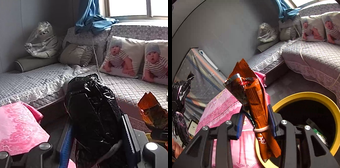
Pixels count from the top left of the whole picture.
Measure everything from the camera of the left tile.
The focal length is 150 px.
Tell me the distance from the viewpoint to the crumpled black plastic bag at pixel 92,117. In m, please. 0.109
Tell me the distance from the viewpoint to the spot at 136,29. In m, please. 1.363
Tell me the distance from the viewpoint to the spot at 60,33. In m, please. 2.119
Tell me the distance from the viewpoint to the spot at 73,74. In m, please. 1.422
